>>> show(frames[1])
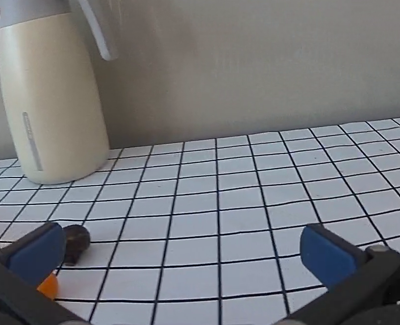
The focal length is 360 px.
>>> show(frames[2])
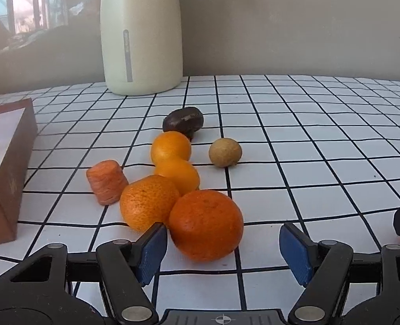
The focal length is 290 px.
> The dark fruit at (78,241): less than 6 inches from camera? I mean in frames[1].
no
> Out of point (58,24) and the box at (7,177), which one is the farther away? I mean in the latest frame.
point (58,24)
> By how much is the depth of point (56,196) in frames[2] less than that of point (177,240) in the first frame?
4 inches
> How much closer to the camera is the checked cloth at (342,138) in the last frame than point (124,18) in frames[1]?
8 inches
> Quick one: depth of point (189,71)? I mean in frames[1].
20 inches
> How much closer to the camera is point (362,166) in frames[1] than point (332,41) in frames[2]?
4 inches
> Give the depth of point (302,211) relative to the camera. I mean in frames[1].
13 inches
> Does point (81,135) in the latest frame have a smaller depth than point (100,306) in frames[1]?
no
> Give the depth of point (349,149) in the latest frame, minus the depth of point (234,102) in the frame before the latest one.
-10 inches
